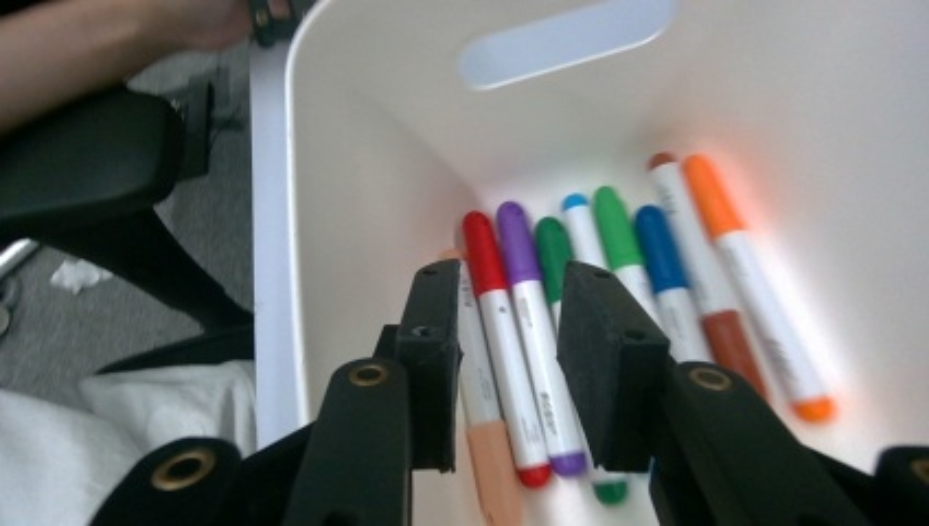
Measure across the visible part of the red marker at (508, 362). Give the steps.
True span: about 13.1 cm
Endpoints: (473, 213), (537, 487)
Span in the image = sqrt((537 - 473)^2 + (487 - 213)^2) = 281 px
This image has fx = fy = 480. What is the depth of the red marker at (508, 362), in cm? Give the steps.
Distance = focal length * true span / span in the image = 480 * 13.1 / 281 = 22.4 cm
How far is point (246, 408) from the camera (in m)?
0.348
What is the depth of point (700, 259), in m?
0.223
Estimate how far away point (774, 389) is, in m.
0.208
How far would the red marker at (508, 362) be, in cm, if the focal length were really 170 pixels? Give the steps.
Distance = focal length * true span / span in the image = 170 * 13.1 / 281 = 7.9 cm
